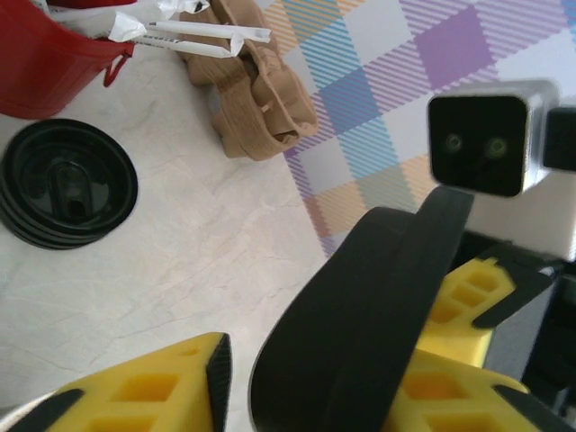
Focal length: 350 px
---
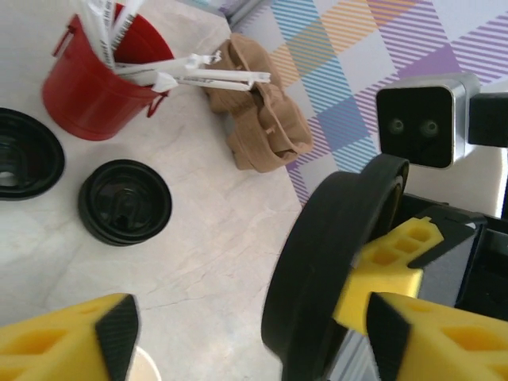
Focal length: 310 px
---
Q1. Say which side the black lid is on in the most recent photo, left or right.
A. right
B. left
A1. B.

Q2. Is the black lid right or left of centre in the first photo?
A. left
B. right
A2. A.

